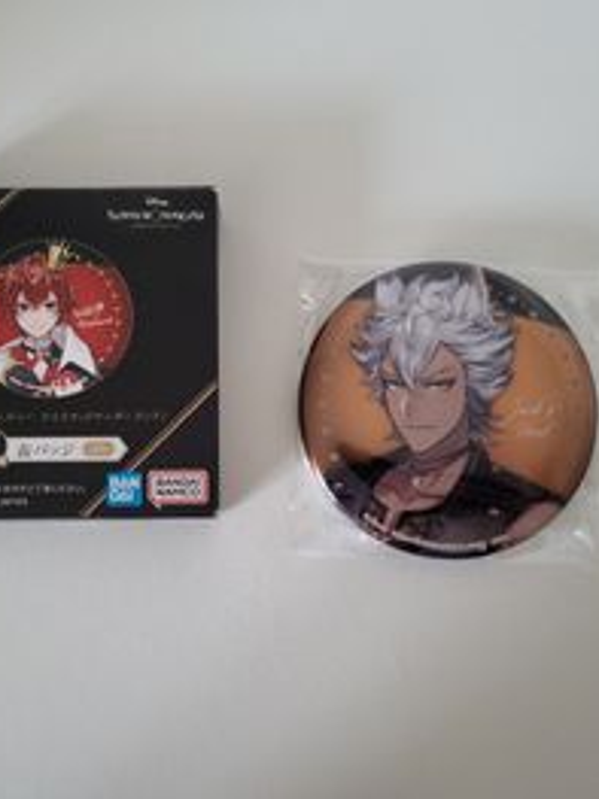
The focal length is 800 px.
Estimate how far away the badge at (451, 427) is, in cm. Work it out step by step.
Edge pixels: (297, 408), (598, 408)
Real size ≈ 7.6 cm
Size in pixels = 598 - 297 = 301 px
Depth = focal length × real size / size in pixels = 800 × 7.6 / 301 = 20.2 cm
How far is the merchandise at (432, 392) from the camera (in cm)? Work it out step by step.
Edge pixels: (297, 408), (598, 408)
Real size ≈ 7.6 cm
Size in pixels = 598 - 297 = 301 px
Depth = focal length × real size / size in pixels = 800 × 7.6 / 301 = 20.2 cm
